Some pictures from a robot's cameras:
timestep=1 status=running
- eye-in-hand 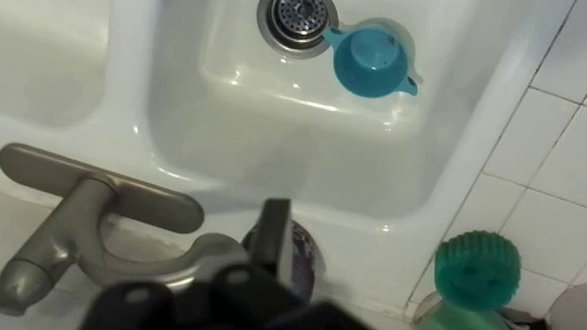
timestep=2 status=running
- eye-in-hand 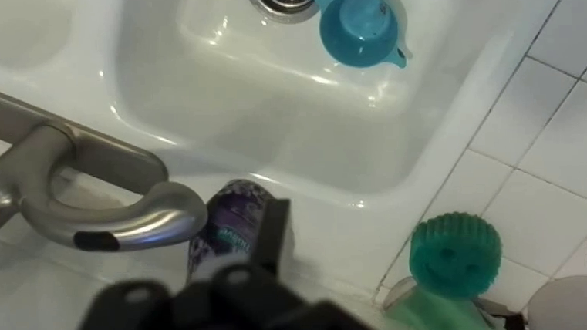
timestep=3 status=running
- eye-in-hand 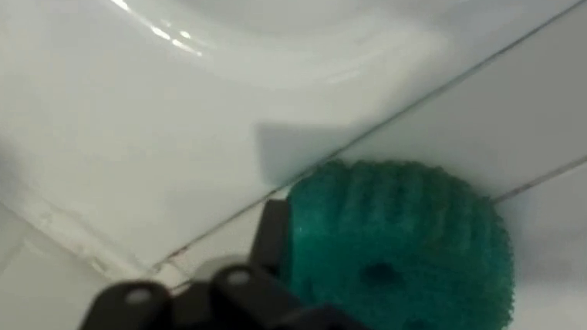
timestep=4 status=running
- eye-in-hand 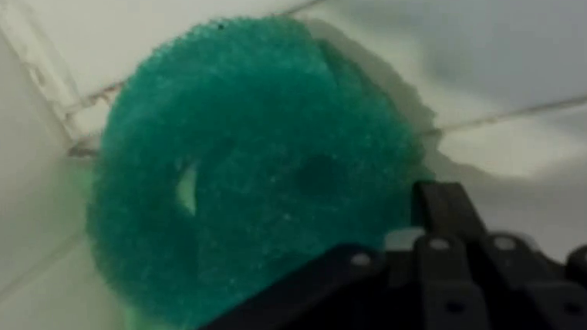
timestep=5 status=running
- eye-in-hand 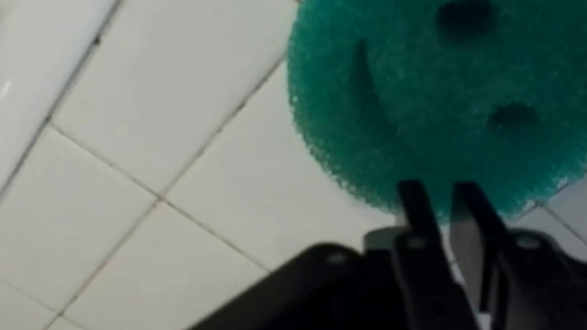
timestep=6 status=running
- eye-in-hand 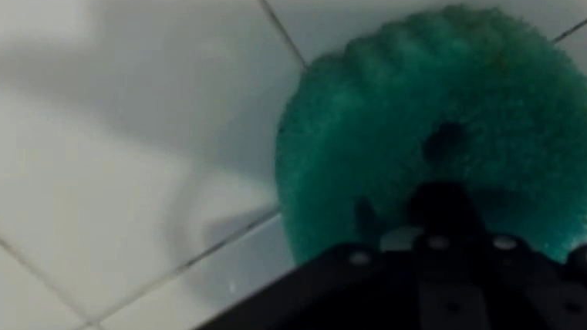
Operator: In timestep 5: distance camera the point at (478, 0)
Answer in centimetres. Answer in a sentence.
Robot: Looking through the camera, the point at (478, 0) is about 14.7cm away.
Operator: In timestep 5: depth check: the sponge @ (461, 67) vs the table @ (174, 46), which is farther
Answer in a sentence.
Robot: Looking at the sponge @ (461, 67) and the table @ (174, 46), the one further back is the table.
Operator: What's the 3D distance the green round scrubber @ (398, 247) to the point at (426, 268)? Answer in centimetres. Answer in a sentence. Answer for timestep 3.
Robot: The vector from the green round scrubber @ (398, 247) to the point at (426, 268) has a length of 1.3cm.
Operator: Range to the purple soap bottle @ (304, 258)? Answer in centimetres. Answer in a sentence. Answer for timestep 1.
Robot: Measured from the camera, the purple soap bottle @ (304, 258) is 68.0cm away.
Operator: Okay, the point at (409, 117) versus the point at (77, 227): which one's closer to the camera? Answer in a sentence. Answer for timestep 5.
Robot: Of the two, the point at (409, 117) and the point at (77, 227), the one nearest the camera is the point at (409, 117).
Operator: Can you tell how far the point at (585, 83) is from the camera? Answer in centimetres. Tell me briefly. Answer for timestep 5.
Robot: The camera is separated from the point at (585, 83) by 15.2cm.
